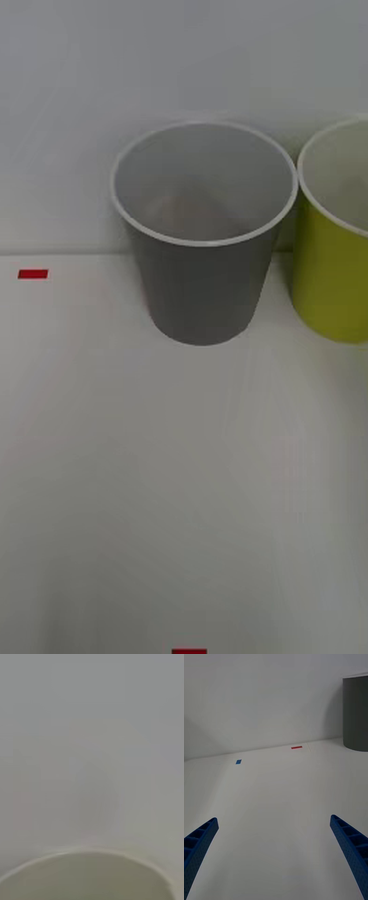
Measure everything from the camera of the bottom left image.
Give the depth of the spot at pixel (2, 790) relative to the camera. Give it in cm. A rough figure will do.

37 cm

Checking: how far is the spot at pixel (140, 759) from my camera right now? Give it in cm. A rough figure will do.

37 cm

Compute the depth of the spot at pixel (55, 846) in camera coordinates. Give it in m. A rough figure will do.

0.40 m

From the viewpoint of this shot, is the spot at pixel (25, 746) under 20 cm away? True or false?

False

